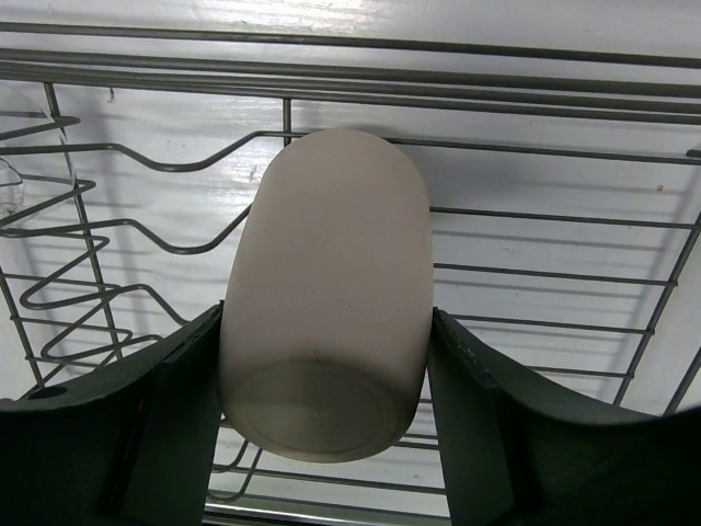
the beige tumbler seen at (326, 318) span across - 0.057 meters.
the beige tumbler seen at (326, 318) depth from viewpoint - 0.104 meters.
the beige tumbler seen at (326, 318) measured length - 0.109 meters.
